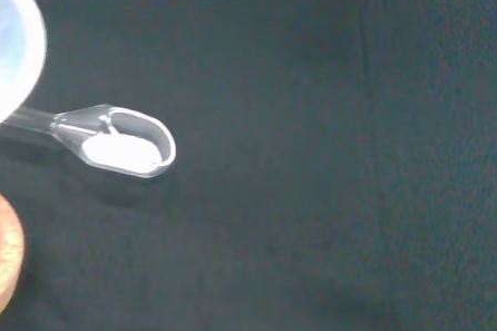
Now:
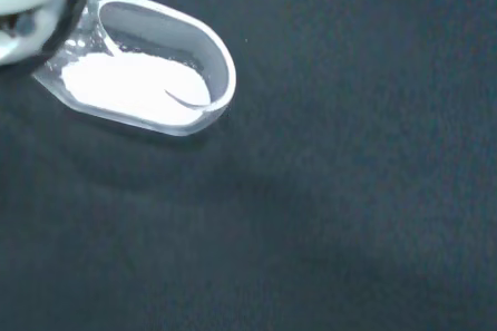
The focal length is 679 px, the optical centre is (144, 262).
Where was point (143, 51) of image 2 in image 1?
[128, 134]
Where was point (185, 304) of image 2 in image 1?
[158, 264]
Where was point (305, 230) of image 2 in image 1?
[213, 226]
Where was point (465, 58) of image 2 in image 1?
[290, 135]
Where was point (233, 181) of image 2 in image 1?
[176, 202]
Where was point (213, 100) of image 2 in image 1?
[163, 161]
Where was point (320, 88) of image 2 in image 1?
[216, 152]
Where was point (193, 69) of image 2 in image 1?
[153, 144]
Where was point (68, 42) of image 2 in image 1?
[88, 131]
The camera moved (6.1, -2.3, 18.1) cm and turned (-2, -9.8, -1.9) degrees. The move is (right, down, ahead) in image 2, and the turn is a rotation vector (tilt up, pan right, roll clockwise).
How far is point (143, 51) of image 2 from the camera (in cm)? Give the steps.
In image 1: (128, 134)
Lens distortion: small
With the camera's turn undone = (128, 134) rotated by (2, 9.8, 1.9) degrees = (250, 109)
Parallax in x = 250 - 143 = 107 px
Pixels from centre = 250 - 144 = 106 px
Depth = (focal length * move right - pixels from centre * move ahead) / parallax = (679 * 6.1 - 106 * 18.1) / 107 = (4141.9 - 1918.6) / 107 = 2223.3 / 107 = 20.8 cm
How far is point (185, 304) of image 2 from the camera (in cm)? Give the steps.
In image 1: (158, 264)
Lens distortion: small
With the camera's turn undone = (158, 264) rotated by (2, 9.8, 1.9) degrees = (276, 242)
Parallax in x = 276 - 185 = 91 px
Pixels from centre = 276 - 144 = 132 px
Depth = (focal length * move right - pixels from centre * move ahead) / parallax = (679 * 6.1 - 132 * 18.1) / 91 = (4141.9 - 2389.2) / 91 = 1752.7 / 91 = 19.3 cm
